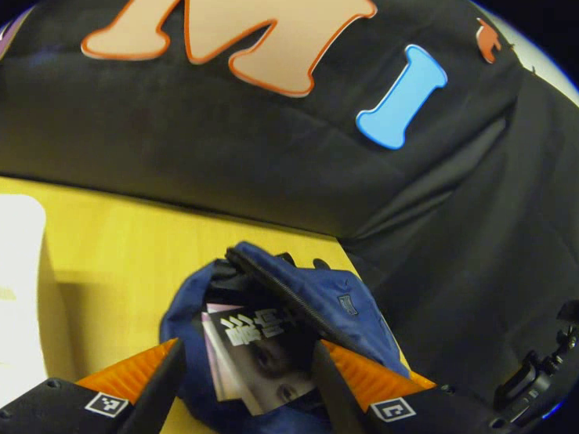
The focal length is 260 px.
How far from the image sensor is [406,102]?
0.434 metres

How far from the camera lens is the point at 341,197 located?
60.4 centimetres

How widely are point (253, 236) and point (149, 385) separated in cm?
49.6

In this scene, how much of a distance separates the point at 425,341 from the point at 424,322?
8.2 cm

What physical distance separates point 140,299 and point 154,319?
0.043m

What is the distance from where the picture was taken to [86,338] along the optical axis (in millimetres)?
214

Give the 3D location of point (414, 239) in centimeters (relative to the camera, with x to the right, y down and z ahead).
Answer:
(43.7, 7.5, 79.7)

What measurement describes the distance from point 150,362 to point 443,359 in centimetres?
92.0

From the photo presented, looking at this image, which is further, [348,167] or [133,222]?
[348,167]

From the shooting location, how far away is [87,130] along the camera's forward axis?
0.290m

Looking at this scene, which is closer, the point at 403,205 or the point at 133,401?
the point at 133,401

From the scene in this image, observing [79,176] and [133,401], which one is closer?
[133,401]

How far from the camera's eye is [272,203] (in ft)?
1.854

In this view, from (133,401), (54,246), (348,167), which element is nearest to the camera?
(133,401)

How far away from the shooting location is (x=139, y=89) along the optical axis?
27.4 cm

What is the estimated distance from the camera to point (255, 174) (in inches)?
19.12

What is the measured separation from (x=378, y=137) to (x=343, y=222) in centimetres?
29.2

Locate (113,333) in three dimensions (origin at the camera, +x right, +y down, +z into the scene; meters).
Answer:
(-0.237, 0.176, 0.245)

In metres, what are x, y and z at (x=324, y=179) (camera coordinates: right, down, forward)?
(0.078, -0.093, 0.543)

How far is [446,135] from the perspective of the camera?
53.4cm

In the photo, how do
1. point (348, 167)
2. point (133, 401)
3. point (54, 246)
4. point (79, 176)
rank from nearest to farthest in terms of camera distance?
point (133, 401), point (54, 246), point (79, 176), point (348, 167)

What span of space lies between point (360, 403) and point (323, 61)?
453 mm

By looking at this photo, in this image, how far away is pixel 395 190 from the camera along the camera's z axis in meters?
0.644
